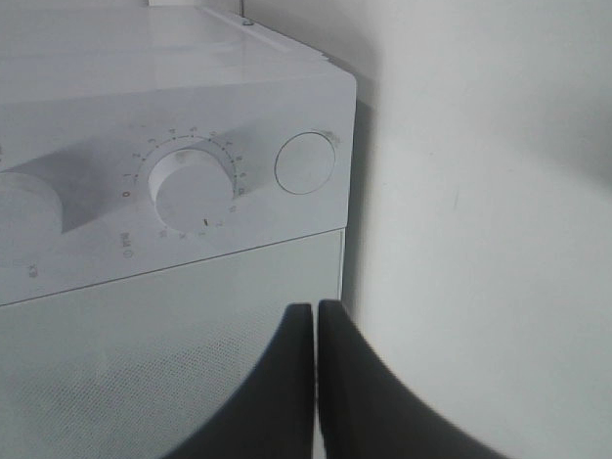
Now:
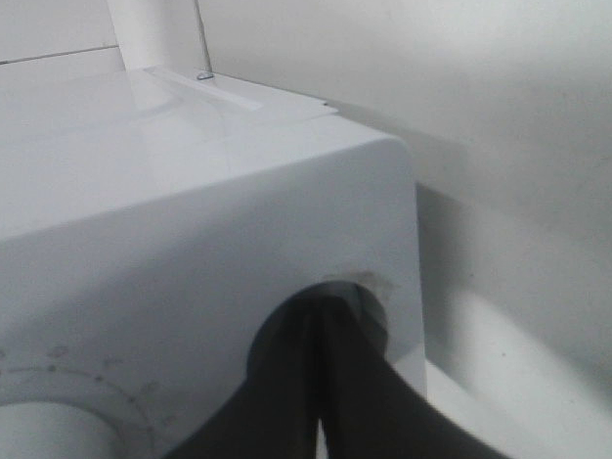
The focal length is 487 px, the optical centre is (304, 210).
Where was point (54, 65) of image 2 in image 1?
out of view
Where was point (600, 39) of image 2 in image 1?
[424, 49]
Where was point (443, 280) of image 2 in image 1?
[365, 151]
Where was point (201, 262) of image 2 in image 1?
[267, 111]
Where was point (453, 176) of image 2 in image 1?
[375, 99]
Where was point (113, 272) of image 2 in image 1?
[237, 107]
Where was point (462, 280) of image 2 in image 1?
[373, 150]
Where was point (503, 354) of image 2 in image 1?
[384, 183]
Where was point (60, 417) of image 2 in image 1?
[211, 157]
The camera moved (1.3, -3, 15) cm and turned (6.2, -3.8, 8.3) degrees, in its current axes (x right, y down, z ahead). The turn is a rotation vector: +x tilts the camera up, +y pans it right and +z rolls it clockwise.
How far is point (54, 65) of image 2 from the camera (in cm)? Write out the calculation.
Same point in image 1: out of view, so can't triangulate
Depth ≈ 77.9 cm
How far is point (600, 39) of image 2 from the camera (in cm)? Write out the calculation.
Same point in image 1: (424, 49)
Lens distortion: small
With the camera's turn undone = (424, 49) rotated by (-6.2, 3.8, -8.3) degrees = (434, 86)
Shift in x = 434 - 600 = -166 px
Pixels from centre = 434 - 304 = 130 px
Depth = (focal length · move right - pixels from centre · move ahead) / shift = (487 · 1.3 - 130 · 15) / (-166) = (633.1 - 1950) / (-166) = -1316.9 / (-166) = 7.9 cm
